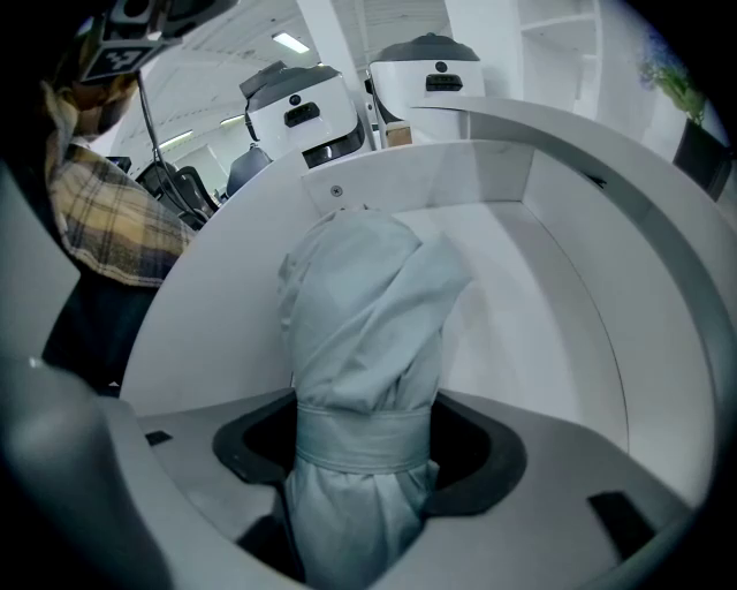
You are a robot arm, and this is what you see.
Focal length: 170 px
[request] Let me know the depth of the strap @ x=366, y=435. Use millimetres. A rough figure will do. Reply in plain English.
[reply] The picture puts the strap @ x=366, y=435 at a depth of 69 millimetres.
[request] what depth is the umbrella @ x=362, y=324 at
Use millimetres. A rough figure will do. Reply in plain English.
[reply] From where the picture was taken, the umbrella @ x=362, y=324 is about 74 millimetres away.
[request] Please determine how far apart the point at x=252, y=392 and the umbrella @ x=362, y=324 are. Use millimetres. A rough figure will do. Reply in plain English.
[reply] Straight-line distance, the point at x=252, y=392 to the umbrella @ x=362, y=324: 125 millimetres.
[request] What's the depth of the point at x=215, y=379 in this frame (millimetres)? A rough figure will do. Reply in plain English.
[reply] Along the camera's viewing axis, the point at x=215, y=379 is 92 millimetres out.
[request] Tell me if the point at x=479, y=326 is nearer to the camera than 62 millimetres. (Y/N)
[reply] N
